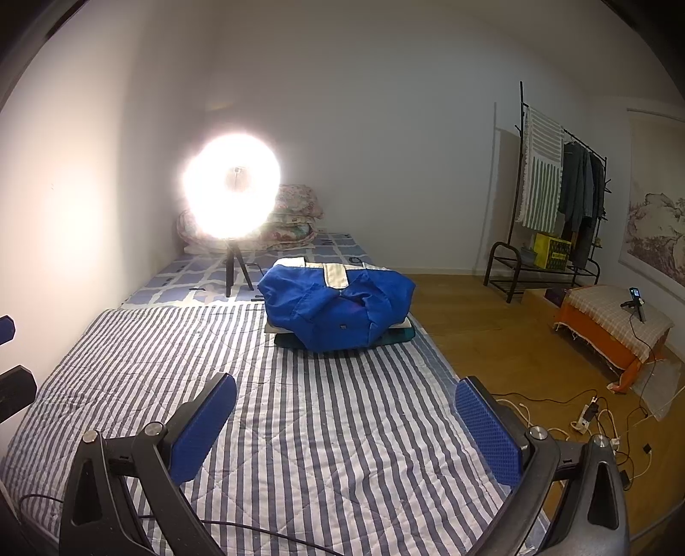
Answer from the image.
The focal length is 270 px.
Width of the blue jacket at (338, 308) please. Roughly 302 mm.
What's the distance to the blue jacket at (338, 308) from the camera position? Roughly 521 mm.
